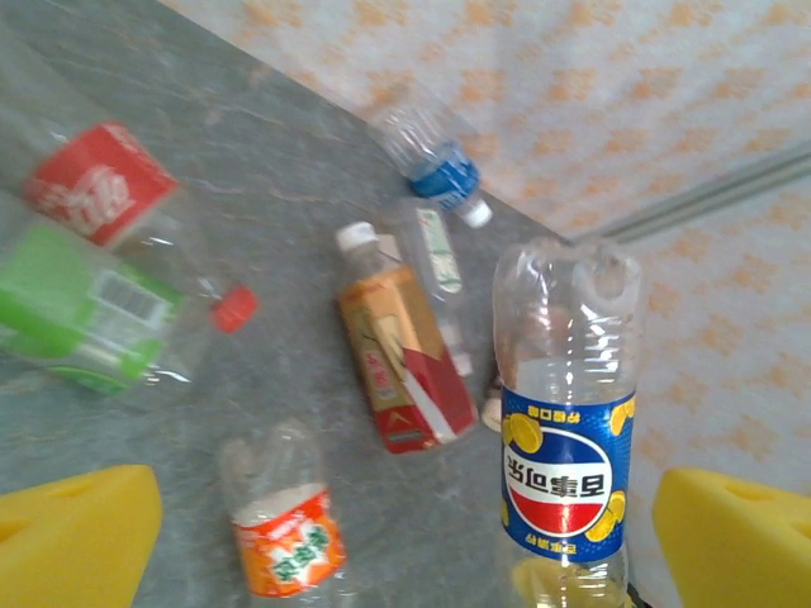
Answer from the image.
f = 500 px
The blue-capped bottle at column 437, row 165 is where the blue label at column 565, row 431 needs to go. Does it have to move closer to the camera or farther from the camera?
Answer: farther
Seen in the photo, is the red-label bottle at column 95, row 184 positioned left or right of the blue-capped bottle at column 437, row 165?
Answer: left
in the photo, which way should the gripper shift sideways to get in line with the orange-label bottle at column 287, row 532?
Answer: left
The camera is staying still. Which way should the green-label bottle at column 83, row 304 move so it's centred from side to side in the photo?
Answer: right
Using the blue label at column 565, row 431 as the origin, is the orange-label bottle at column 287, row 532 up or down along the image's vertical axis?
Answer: down
